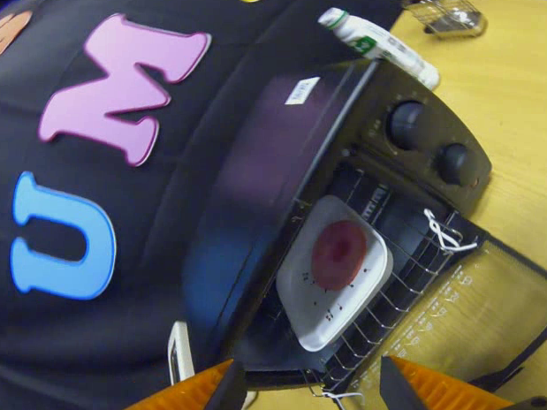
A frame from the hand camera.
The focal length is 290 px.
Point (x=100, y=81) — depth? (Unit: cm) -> The camera is 50.7 cm from point (x=100, y=81).
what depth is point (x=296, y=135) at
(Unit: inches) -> Around 8.0 in.
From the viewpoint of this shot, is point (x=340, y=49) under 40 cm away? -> no
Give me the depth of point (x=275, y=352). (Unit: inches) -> Roughly 11.0 in.
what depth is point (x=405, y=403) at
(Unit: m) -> The depth is 0.081 m.
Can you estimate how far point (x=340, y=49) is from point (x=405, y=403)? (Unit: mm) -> 798 mm
